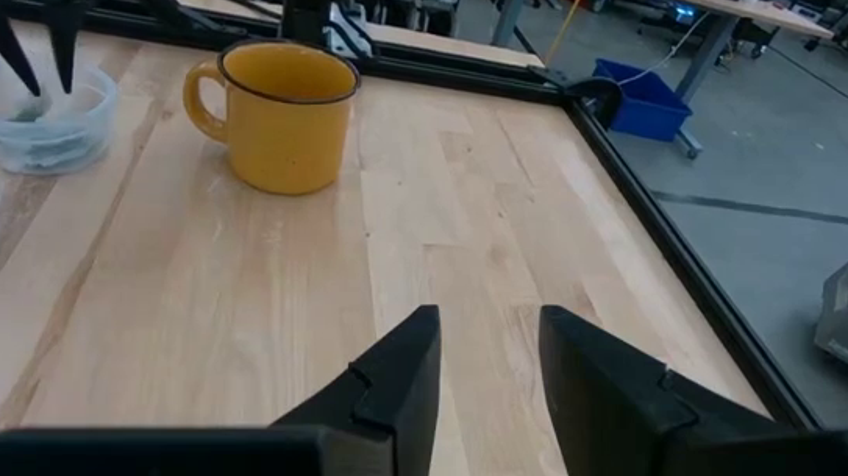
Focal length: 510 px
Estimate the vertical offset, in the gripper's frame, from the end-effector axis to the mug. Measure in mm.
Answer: up by 13 millimetres
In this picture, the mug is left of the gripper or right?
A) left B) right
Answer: A
